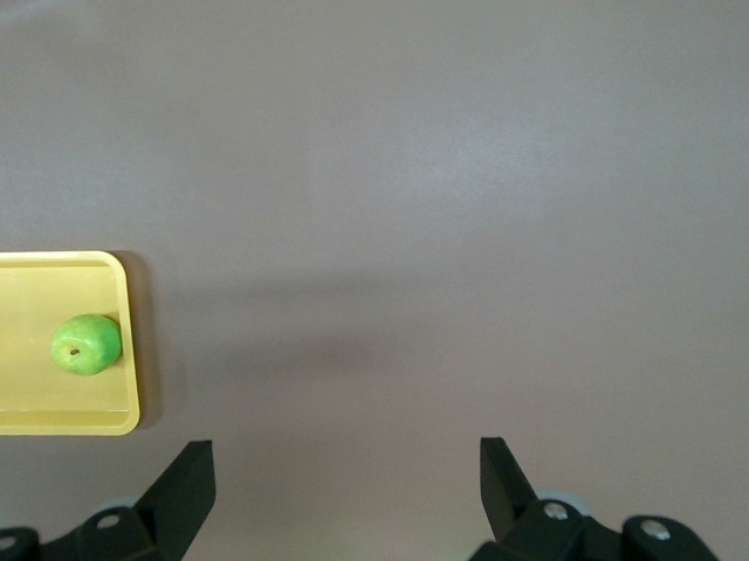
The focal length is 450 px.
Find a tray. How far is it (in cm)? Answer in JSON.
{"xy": [71, 418], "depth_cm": 65.4}
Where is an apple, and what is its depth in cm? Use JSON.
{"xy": [87, 346], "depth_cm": 57.8}
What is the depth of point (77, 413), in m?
0.661
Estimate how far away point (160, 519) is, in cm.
11.4
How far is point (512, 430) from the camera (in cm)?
63.6
